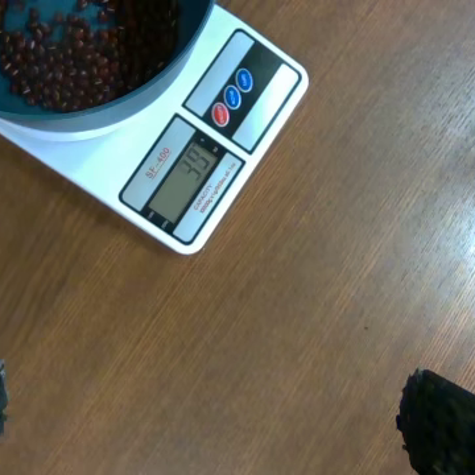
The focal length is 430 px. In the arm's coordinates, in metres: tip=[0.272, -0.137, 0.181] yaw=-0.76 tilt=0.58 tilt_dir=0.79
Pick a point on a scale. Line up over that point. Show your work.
Scale: pixel (164, 166)
Spot straight below the gripper: (204, 325)
Error right in the picture ≈ -0.026 m
Error up in the picture ≈ 0.102 m
Picture right, in the arm's axes = (cos(yaw), sin(yaw)) = (cos(-0.76), sin(-0.76)) = (0.725, -0.689)
Picture up, in the arm's axes = (-sin(yaw), cos(yaw)) = (0.689, 0.725)
Move = error right × picture right + error up × picture up = -0.026 × (0.725, -0.689) + 0.102 × (0.689, 0.725) = (0.051, 0.092) m
Target = tip + move = (0.272, -0.137) + (0.051, 0.092) = (0.323, -0.045) m
Length of the move = √(0.051² + 0.092²) = 0.105 m
Lined up already (within 0.02 m)? 0.105 ≥ 0.02, so no
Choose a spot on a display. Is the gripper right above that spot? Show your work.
Display: pixel (197, 164)
Spot straight below the gripper: (204, 325)
Error right in the picture ≈ -0.006 m
Error up in the picture ≈ 0.105 m
Picture right, in the arm's axes = (cos(yaw), sin(yaw)) = (cos(-0.76), sin(-0.76)) = (0.725, -0.689)
Picture up, in the arm's axes = (-sin(yaw), cos(yaw)) = (0.689, 0.725)
Move = error right × picture right + error up × picture up = -0.006 × (0.725, -0.689) + 0.105 × (0.689, 0.725) = (0.068, 0.080) m
Target = tip + move = (0.272, -0.137) + (0.068, 0.080) = (0.340, -0.057) m
Length of the move = √(0.068² + 0.080²) = 0.105 m
Lined up (within 0.02 m)? 0.105 ≥ 0.02, so no
